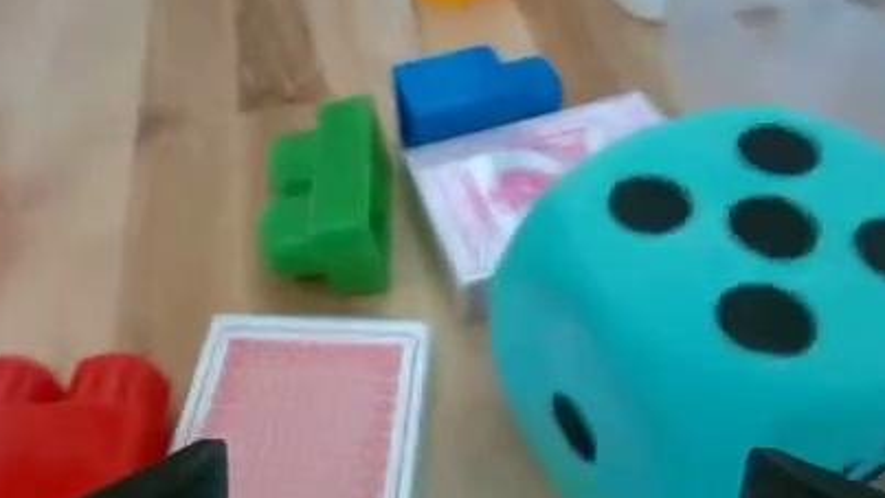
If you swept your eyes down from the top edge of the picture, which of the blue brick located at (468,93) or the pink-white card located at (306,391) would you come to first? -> the blue brick
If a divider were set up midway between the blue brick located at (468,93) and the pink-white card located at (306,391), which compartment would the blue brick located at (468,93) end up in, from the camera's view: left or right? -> right
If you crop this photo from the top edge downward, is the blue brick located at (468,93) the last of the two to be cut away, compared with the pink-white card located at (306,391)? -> no
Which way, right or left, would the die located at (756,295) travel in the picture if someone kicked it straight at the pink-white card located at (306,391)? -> left
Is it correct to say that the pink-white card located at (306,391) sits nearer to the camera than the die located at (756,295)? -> no
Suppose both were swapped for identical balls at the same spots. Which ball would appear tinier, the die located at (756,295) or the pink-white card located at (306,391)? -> the pink-white card
